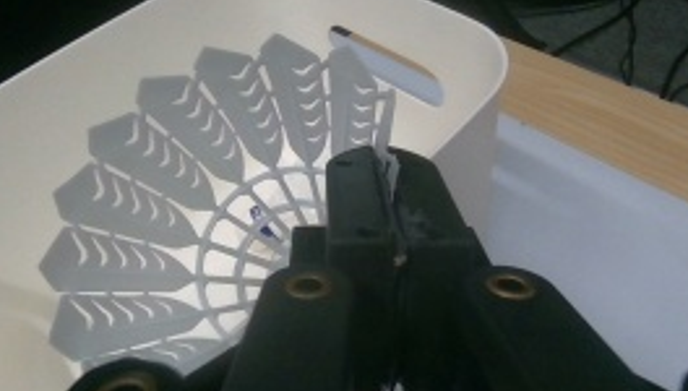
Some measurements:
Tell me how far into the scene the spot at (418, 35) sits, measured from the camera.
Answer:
Roughly 26.6 centimetres.
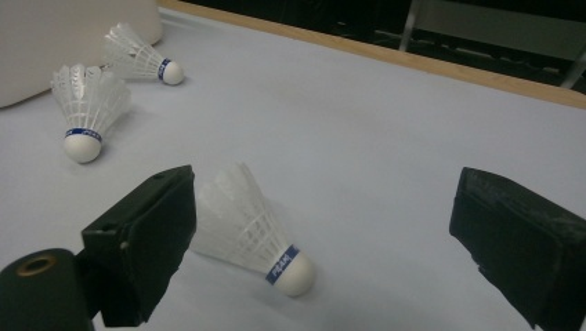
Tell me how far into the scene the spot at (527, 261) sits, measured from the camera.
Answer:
Roughly 6.4 centimetres.
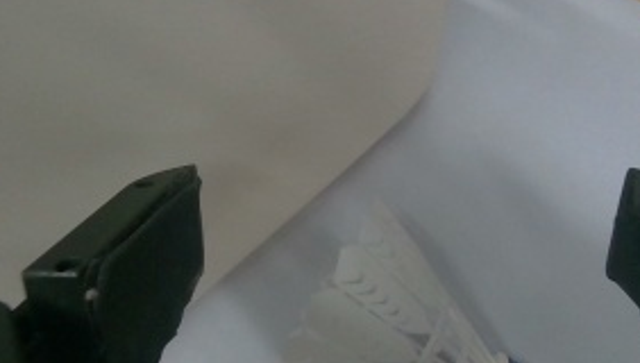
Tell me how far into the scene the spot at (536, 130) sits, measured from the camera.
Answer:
Roughly 19.7 centimetres.
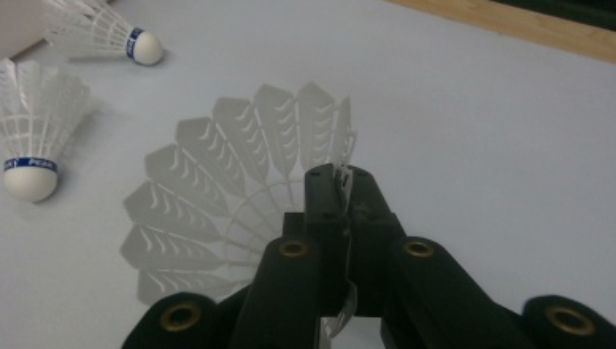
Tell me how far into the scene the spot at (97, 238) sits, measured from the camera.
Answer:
Roughly 20.2 centimetres.
